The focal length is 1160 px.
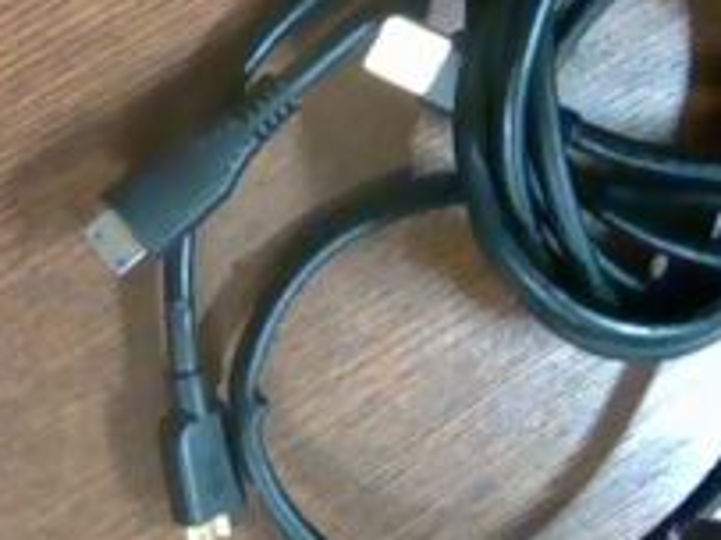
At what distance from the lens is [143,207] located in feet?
0.66

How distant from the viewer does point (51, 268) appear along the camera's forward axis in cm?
21.6

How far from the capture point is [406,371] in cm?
24.1

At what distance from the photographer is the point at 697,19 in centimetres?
24.9

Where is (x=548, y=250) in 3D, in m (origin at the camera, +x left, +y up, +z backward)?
(-0.033, 0.004, -0.220)

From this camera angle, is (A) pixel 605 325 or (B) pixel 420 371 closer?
(A) pixel 605 325

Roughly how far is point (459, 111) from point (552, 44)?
1.9 cm

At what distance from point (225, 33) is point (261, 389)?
0.07 m

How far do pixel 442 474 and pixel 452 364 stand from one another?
23 mm

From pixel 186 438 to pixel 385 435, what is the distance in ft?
0.14

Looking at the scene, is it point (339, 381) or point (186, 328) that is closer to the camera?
point (186, 328)

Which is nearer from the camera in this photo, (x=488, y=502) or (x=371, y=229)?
(x=371, y=229)

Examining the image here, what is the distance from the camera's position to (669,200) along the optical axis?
9.17 inches

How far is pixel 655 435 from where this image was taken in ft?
0.85

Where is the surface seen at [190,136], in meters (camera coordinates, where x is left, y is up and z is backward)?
(0.031, 0.024, -0.205)

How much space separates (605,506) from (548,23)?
0.11 metres

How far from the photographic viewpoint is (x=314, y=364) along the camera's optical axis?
235mm

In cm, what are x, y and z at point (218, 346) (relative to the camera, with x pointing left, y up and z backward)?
(2.8, -1.5, -22.8)

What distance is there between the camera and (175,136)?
8.65 inches

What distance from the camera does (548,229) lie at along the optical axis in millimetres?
220

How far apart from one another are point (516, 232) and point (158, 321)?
0.07 meters
